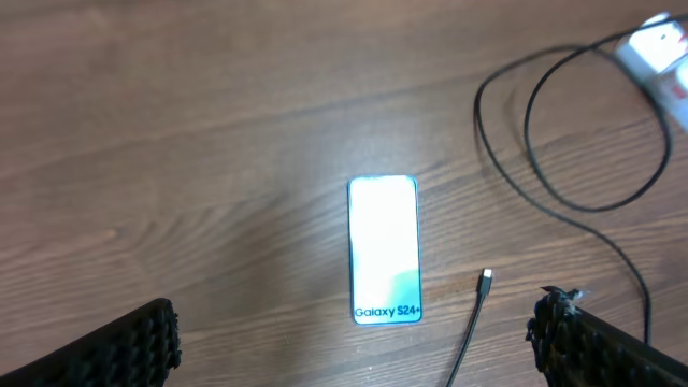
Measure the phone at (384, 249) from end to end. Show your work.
Actual span ≈ 15.9 cm
Edges: (382, 175), (387, 322)
Span in the image = √((387 - 382)² + (322 - 175)²) = 147 px
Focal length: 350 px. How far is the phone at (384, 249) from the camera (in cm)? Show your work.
Distance = focal length · actual span / span in the image = 350 · 15.9 / 147 = 37.9 cm
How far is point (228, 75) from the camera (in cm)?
39.6
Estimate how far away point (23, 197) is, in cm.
36.7
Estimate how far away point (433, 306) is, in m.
0.39
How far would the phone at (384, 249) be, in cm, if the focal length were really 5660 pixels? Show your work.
Distance = focal length · actual span / span in the image = 5660 · 15.9 / 147 = 612.2 cm
